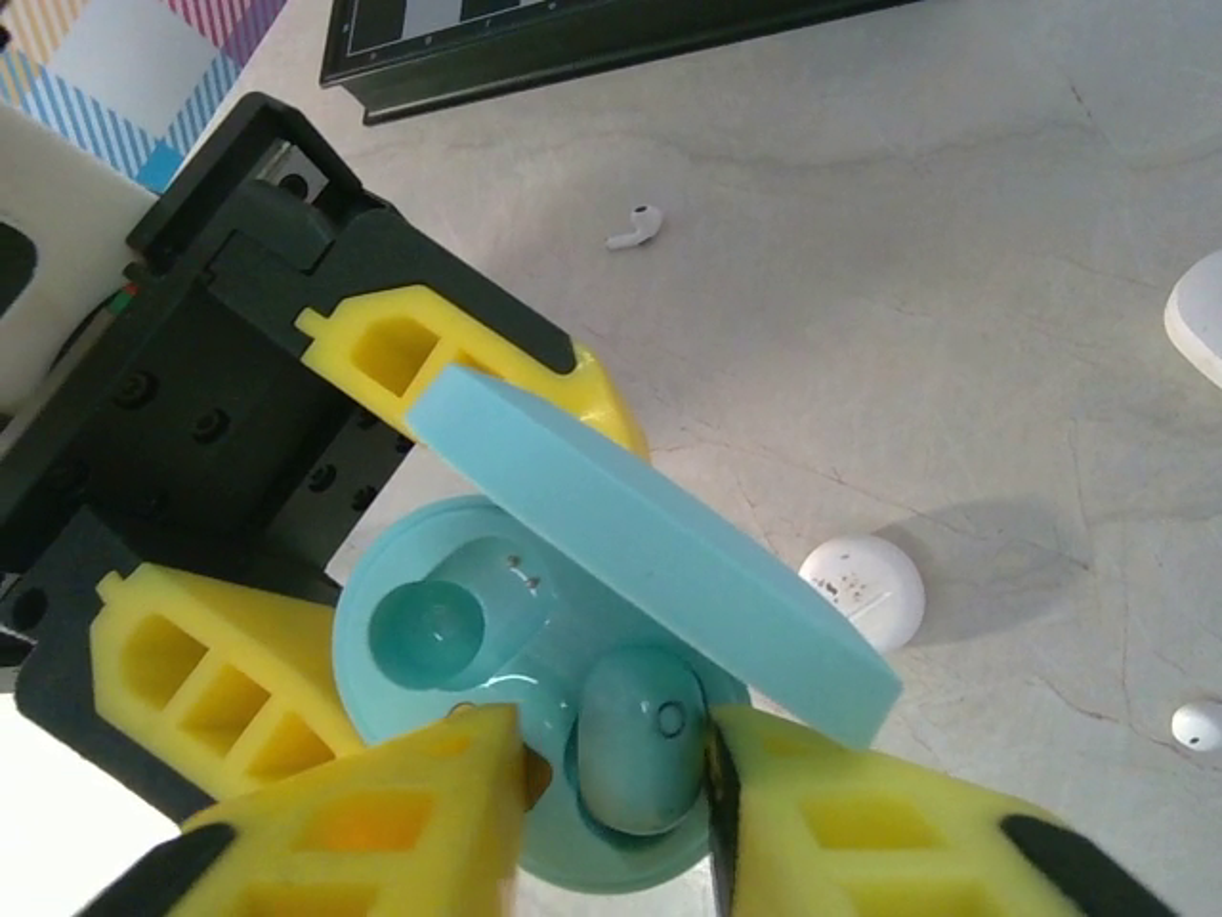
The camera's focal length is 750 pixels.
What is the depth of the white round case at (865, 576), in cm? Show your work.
Real span ≈ 4.6 cm
Edge pixels: (829, 541), (918, 627)
Span in pixels = √((918 − 829)² + (627 − 541)²) = 124 px
Distance from the camera = focal length × real span ÷ span in pixels = 750 × 4.6 ÷ 124 = 27.8 cm
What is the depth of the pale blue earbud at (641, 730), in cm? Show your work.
Real span ≈ 2.2 cm
Edge pixels: (641, 646), (641, 835)
Span in pixels = 835 − 646 = 189 px
Distance from the camera = focal length × real span ÷ span in pixels = 750 × 2.2 ÷ 189 = 8.7 cm
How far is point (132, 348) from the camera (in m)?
0.110
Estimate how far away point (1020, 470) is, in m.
0.299
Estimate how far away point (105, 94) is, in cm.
55.7
